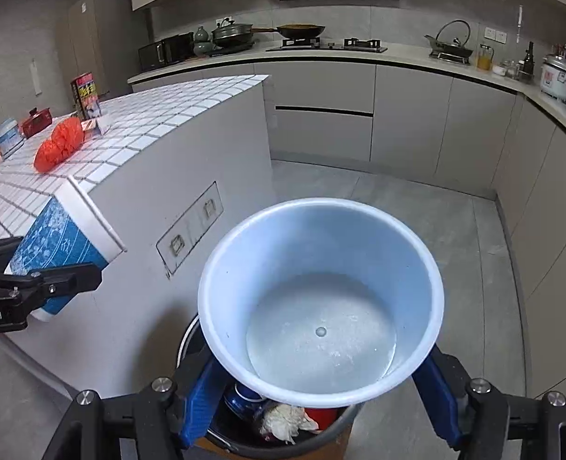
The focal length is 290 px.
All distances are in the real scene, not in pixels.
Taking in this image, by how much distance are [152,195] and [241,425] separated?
0.377 metres

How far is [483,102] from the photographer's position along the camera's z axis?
119.4 centimetres

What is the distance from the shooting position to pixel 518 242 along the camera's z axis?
107.1 cm

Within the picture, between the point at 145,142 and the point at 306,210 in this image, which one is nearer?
the point at 306,210

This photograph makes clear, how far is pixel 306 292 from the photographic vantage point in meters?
0.135

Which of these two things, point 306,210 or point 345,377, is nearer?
point 345,377

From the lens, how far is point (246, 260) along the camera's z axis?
0.397 ft

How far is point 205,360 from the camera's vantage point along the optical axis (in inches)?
3.61

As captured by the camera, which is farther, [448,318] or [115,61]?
[115,61]

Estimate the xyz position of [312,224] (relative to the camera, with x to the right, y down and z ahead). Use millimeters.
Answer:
(13, -3, 129)

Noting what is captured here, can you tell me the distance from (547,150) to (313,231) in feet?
4.380

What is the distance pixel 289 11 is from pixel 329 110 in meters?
0.987

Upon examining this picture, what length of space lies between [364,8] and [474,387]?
2237 millimetres

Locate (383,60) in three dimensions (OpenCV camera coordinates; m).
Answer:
(0.519, -0.952, 1.318)

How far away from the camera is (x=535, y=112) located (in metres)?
0.885

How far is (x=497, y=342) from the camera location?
84.6cm

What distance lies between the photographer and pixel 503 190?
1.341 meters

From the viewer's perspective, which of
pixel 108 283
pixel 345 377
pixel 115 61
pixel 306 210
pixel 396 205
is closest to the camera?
pixel 345 377

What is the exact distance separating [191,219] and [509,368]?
3.898ft

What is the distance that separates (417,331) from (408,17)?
7.129ft

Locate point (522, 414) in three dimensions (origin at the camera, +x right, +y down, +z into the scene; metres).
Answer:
(0.070, 0.055, 0.049)

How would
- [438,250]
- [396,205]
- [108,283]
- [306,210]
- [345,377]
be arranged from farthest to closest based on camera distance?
[396,205], [438,250], [108,283], [306,210], [345,377]

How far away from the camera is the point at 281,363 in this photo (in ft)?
0.374
